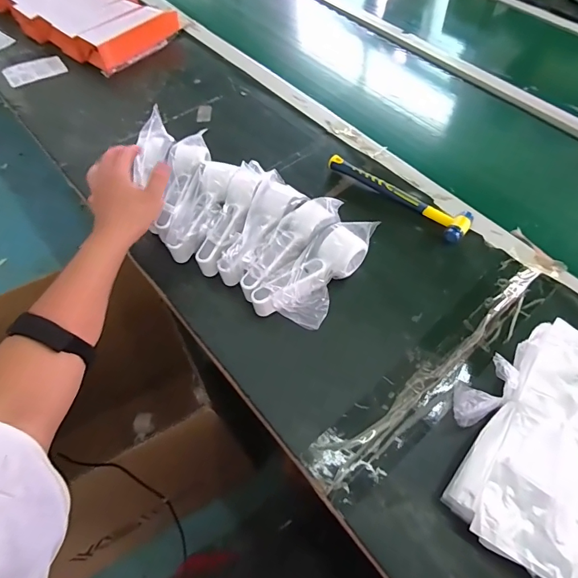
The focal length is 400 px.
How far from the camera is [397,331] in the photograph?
51.0 cm

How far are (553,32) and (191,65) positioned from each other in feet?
4.562

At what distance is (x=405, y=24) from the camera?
5.660 ft

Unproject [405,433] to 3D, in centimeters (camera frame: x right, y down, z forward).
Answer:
(13.1, 15.9, 44.4)

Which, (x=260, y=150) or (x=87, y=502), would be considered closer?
(x=260, y=150)

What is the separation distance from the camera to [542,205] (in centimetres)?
63.2

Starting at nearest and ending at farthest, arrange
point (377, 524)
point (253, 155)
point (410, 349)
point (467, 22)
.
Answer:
1. point (377, 524)
2. point (410, 349)
3. point (253, 155)
4. point (467, 22)

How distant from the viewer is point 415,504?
40.8 centimetres

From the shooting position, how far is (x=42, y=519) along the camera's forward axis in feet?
1.038

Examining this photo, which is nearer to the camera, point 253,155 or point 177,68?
point 253,155

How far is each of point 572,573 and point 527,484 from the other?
7.1 centimetres

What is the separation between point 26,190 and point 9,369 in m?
1.621

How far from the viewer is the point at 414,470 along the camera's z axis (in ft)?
1.389

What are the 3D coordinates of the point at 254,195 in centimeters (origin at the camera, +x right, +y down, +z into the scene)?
(-4.6, -13.3, 56.9)

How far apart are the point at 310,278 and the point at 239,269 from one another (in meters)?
0.092

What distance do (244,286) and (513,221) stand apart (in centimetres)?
43.3

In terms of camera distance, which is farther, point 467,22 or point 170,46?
point 467,22

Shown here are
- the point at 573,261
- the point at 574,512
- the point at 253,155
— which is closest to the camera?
the point at 574,512

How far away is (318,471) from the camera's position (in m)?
0.433

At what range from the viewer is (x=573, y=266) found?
0.554 m

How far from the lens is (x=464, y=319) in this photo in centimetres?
51.3

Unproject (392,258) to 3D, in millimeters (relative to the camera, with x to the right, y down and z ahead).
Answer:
(151, -45, 570)

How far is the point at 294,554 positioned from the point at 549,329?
0.430 meters
